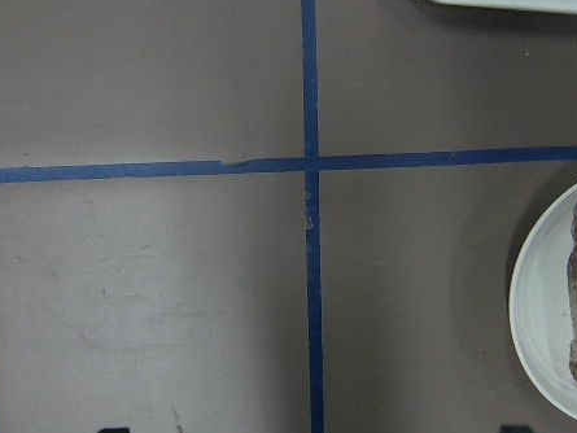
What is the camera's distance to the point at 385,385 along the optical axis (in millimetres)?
453

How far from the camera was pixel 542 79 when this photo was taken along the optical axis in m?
0.437

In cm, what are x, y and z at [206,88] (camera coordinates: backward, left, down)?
(-41.5, 5.7, -8.8)

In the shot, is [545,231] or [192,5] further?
[545,231]

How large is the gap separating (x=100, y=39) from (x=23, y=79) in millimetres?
59

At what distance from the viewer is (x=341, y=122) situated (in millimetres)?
427

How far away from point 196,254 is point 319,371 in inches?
4.98

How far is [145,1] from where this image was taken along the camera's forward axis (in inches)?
15.91

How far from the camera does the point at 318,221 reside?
0.433 m

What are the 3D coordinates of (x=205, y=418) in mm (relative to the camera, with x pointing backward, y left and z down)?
(-442, 62, 150)

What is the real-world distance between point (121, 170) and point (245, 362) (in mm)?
165

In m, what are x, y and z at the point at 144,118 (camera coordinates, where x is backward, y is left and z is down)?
(-0.413, 0.100, -0.068)

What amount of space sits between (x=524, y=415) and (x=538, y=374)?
0.045 m

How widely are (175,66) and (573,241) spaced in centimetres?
30.8

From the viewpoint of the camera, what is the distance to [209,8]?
40.9 cm

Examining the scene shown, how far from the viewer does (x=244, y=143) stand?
0.422m

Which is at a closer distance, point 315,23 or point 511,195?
point 315,23

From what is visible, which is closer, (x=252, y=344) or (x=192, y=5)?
(x=192, y=5)

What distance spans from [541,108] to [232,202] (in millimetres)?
231

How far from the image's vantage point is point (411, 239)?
44.2 centimetres

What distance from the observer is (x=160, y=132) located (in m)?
0.415
